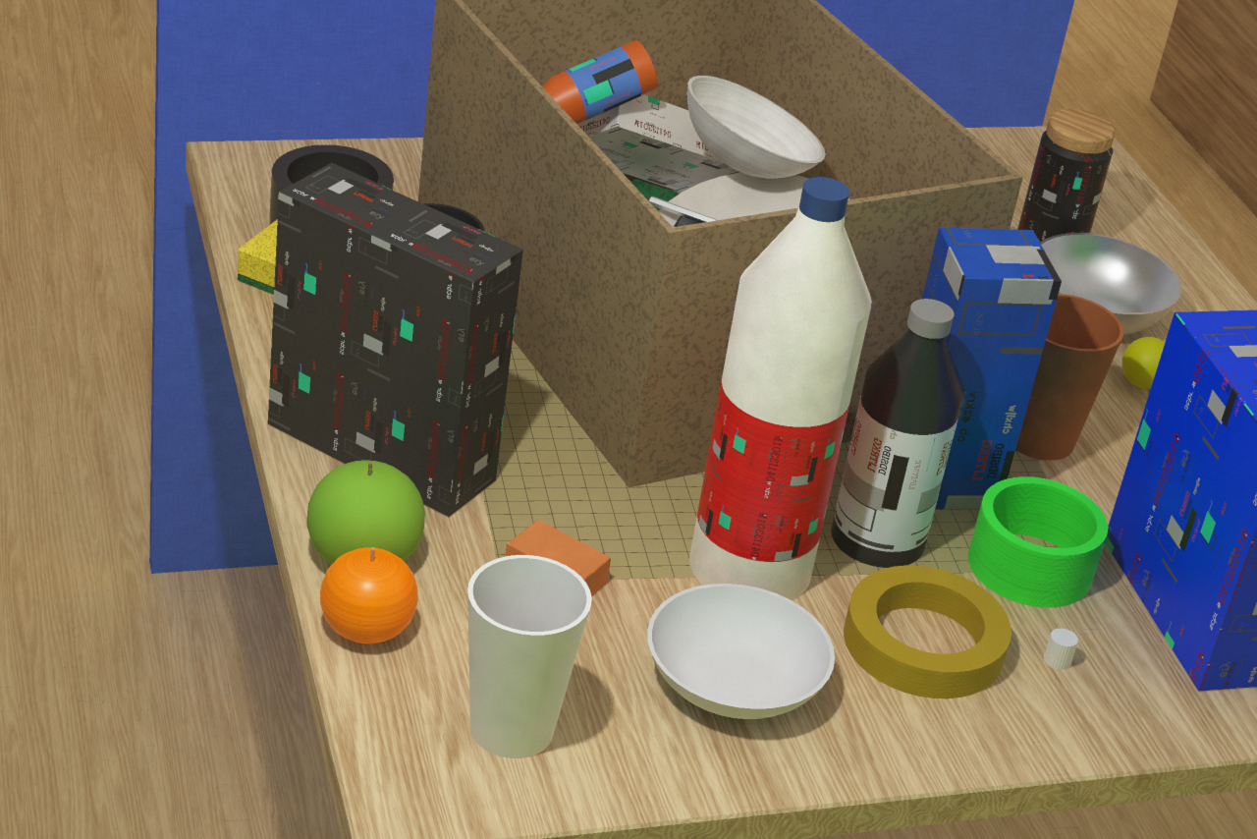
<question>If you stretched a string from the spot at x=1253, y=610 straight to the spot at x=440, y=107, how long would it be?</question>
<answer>77 cm.</answer>
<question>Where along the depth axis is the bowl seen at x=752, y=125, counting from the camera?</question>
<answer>191 cm.</answer>
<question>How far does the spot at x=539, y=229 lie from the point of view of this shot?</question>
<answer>179 cm.</answer>
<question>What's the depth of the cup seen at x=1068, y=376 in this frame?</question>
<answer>178 cm.</answer>
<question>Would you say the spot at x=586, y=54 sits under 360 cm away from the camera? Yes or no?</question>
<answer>Yes.</answer>
